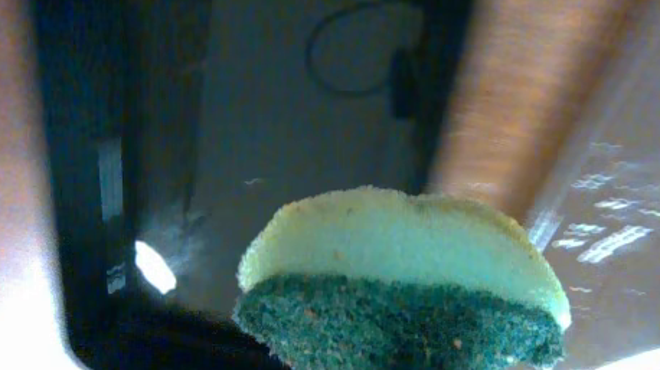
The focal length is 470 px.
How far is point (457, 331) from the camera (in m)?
0.07
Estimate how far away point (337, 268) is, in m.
0.07
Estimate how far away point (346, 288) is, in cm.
7.4
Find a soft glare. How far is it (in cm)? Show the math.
Pixel: (152, 264)
Endpoints: (136, 250), (173, 288)
Size in the image = √((173 − 136)² + (288 − 250)²) = 53 px
Physical size ≈ 3.2 cm
Depth = focal length × physical size / size in the image = 470 × 3.2 / 53 = 28.4 cm
